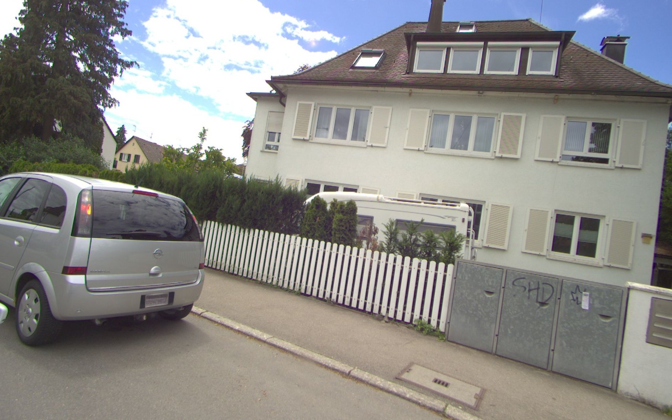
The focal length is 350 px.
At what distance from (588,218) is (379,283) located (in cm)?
856

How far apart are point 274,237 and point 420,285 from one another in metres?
3.17

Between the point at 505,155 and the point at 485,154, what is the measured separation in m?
0.65

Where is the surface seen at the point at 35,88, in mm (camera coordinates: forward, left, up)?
(16691, 14128, 5497)

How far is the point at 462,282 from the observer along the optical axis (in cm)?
520

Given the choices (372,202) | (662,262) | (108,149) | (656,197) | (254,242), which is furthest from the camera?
(108,149)

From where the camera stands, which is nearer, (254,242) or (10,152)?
(254,242)

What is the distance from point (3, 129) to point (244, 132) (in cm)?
1942

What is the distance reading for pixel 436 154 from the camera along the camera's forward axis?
12.2 meters

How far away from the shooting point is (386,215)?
9.16 m

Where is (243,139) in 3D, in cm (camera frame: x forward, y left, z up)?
(3935, 1028, 754)

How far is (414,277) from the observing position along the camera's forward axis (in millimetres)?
5636

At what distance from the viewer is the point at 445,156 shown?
1216 cm

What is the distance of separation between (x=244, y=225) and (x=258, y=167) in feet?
27.1

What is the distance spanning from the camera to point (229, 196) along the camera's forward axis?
316 inches

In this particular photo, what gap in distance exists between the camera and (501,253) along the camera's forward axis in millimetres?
11342

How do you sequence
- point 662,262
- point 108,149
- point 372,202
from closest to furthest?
point 372,202, point 662,262, point 108,149

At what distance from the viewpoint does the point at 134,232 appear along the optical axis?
3.98 meters

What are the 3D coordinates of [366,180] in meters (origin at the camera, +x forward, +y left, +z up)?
(12.91, -1.11, 1.03)

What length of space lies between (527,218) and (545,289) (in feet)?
24.3

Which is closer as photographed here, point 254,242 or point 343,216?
point 343,216

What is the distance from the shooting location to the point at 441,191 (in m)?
12.1
